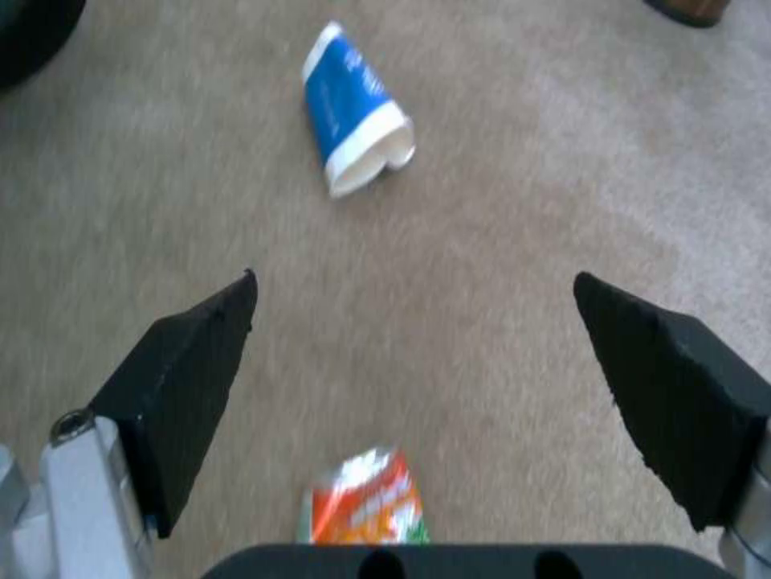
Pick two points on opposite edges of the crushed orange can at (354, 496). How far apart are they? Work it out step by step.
True size ≈ 8.0 cm
Opposite edges: (304, 498), (420, 494)
Size in pixels = √((420 - 304)² + (498 - 494)²) = 116 px
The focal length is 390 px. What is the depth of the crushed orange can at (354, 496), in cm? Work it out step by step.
Distance from the camera = focal length · true size / size in pixels = 390 · 8.0 / 116 = 26.9 cm
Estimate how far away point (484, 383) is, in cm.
34.9
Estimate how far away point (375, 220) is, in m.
0.395
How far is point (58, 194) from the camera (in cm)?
34.3
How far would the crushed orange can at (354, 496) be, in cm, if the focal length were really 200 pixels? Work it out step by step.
Distance from the camera = focal length · true size / size in pixels = 200 · 8.0 / 116 = 13.8 cm
